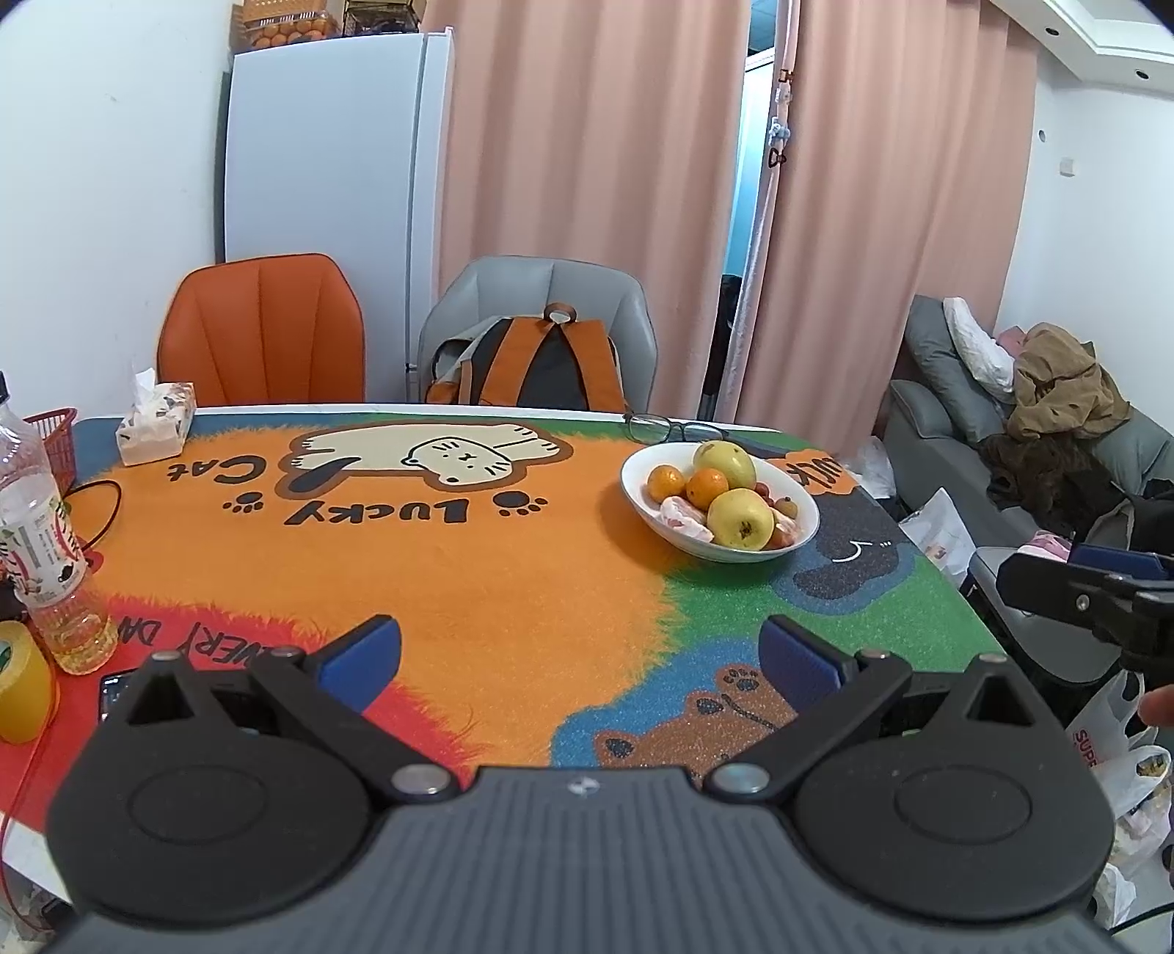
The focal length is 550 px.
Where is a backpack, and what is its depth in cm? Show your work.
Pixel: (507, 362)
Edge pixels: (438, 349), (617, 359)
Apparent span = sqrt((617 - 438)**2 + (359 - 349)**2) = 179 px
Real span ~ 34.3 cm
Depth = focal length * real span / apparent span = 550 * 34.3 / 179 = 105.4 cm
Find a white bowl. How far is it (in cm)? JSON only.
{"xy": [679, 455], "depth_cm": 60.3}
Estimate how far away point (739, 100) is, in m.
1.40
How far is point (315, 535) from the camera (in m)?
0.46
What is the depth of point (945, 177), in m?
1.60
